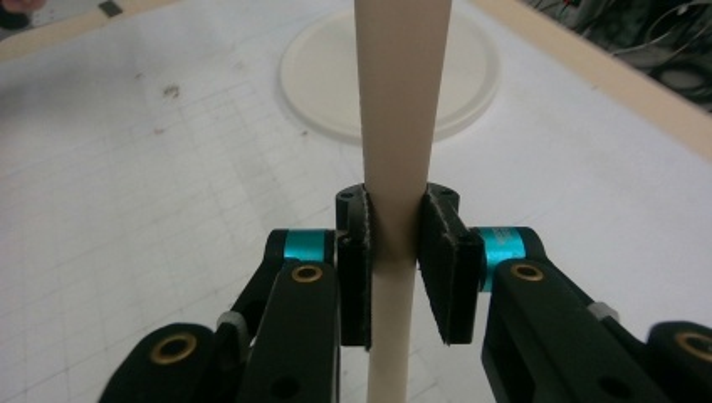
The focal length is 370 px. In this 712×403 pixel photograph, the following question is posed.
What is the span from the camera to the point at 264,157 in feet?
1.00

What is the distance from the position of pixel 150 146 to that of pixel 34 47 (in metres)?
0.27

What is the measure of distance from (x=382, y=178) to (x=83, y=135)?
0.37m

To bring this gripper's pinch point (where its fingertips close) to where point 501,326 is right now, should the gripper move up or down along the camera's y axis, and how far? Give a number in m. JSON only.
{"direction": "down", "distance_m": 0.018}

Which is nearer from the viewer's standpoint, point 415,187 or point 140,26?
point 415,187

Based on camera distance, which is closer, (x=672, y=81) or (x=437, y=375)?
(x=437, y=375)

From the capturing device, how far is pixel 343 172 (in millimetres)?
291

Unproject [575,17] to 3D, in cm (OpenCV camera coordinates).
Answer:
(83.7, -69.9, 138.1)

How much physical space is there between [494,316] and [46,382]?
27.4 centimetres

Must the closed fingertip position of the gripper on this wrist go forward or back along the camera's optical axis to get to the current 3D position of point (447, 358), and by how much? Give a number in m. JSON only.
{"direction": "forward", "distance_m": 0.097}

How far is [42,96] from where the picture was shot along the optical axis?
1.249ft

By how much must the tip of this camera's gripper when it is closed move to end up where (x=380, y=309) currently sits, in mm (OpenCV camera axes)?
(0, 33, 21)

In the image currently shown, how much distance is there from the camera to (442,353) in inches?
8.30

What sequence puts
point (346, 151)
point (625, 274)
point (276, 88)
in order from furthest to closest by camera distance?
point (276, 88) > point (346, 151) > point (625, 274)

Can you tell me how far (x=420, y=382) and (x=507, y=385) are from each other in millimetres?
152

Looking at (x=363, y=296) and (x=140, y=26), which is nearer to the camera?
(x=363, y=296)

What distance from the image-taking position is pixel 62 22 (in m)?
0.47

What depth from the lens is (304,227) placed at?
265 mm

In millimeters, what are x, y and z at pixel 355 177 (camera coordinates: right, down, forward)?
(0, -19, 287)

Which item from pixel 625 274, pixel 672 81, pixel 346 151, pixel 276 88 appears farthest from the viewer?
pixel 672 81

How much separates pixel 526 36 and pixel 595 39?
4.314ft

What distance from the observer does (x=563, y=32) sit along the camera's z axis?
379mm

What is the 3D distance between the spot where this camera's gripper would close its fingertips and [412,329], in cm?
13.1

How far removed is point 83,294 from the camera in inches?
9.81

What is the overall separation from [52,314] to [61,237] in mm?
64

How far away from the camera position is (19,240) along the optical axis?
0.28 meters

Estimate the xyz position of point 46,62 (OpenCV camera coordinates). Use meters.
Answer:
(-0.354, -0.158, 0.415)
